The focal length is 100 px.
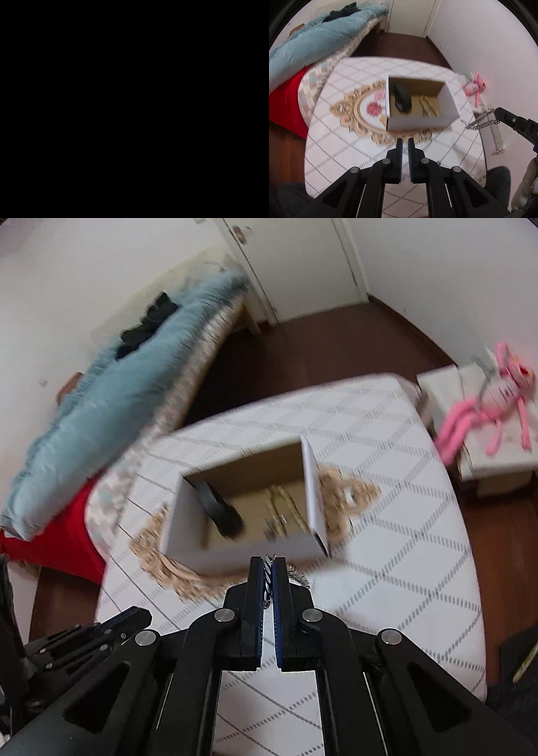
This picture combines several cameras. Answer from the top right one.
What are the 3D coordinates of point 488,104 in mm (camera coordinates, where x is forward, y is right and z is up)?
(664, 718, 85)

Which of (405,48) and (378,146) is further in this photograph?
(405,48)

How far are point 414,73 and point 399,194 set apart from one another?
393mm

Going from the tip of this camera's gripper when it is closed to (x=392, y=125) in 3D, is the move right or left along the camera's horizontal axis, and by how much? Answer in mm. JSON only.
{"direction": "left", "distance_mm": 25}

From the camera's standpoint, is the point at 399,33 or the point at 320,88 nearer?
the point at 320,88

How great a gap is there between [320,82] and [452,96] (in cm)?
44.4

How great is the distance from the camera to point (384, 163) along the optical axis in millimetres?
73

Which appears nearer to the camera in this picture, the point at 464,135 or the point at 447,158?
the point at 447,158

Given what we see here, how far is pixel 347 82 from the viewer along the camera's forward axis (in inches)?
11.46

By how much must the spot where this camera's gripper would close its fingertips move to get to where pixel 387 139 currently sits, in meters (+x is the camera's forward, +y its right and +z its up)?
(0.104, -0.041, -0.025)

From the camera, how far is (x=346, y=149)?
0.20 metres

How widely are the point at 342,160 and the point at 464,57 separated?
1.31 metres

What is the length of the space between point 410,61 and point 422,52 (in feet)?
4.14

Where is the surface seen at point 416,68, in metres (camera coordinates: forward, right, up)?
(0.394, 0.051, 0.187)

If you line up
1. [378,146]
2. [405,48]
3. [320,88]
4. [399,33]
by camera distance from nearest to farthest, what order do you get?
[378,146], [320,88], [405,48], [399,33]

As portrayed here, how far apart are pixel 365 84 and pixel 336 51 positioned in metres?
0.30

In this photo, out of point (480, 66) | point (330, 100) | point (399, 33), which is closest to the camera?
point (330, 100)

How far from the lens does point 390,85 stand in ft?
0.87

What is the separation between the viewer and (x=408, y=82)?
26.6cm

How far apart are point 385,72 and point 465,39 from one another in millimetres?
1134

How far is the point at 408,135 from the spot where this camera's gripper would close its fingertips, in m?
0.12

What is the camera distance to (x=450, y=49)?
1125mm

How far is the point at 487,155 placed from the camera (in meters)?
0.62

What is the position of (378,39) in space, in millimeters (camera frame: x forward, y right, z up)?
(1398, -441, 1286)

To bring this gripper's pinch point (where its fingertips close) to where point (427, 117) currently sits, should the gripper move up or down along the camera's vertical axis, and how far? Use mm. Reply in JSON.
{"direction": "up", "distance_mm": 27}

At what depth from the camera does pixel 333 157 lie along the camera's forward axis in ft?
0.60

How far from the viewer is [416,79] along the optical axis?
0.26 m
